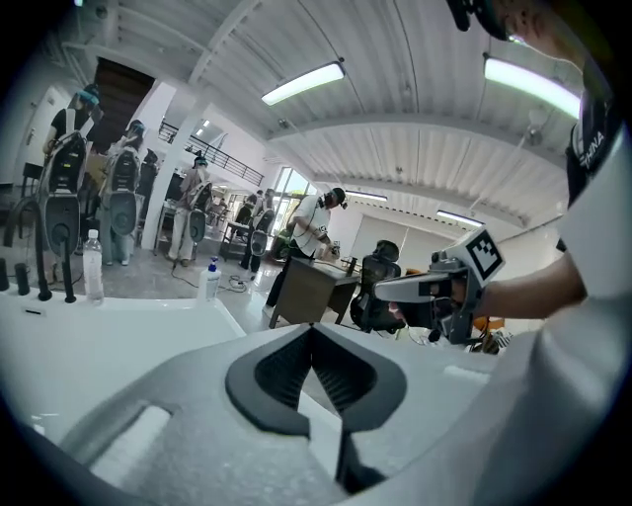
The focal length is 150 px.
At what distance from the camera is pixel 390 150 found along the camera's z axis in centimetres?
210.7

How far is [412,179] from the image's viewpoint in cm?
260.6

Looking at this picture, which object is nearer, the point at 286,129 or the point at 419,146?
the point at 419,146

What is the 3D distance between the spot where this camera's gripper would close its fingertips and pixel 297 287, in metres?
1.159

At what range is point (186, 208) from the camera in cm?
157.2

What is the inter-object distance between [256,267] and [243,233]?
85.7cm

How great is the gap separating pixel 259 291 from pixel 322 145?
2953 mm

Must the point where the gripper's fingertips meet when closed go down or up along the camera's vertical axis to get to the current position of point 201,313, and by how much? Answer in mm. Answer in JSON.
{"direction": "down", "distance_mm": 185}

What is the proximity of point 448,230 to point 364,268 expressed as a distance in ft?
13.085

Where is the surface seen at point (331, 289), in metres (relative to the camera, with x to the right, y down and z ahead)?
(0.124, 0.280, 1.081)

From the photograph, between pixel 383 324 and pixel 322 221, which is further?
pixel 322 221

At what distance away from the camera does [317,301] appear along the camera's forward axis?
1.126 meters

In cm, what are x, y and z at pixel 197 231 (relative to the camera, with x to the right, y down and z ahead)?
(-164.1, -27.7, 178.1)

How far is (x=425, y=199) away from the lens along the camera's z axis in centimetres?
299.5

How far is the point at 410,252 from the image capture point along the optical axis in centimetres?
391.5

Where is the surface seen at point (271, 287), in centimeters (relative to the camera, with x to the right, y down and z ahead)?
(-73.1, 60.2, 241.5)

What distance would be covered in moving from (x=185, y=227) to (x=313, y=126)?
2481 mm

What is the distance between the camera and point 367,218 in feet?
14.663

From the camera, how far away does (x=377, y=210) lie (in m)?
4.342

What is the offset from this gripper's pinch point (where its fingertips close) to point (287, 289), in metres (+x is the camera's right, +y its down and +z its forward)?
(-0.243, 0.280, 1.172)

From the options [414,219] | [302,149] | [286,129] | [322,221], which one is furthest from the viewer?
[414,219]

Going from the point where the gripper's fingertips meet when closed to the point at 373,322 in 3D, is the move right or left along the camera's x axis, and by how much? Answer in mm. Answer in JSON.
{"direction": "right", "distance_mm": 544}

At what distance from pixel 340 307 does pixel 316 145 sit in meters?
3.060

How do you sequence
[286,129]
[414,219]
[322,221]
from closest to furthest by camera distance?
[322,221]
[286,129]
[414,219]

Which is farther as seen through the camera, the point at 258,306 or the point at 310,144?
the point at 310,144

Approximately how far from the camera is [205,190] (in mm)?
1677

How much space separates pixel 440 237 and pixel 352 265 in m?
3.962
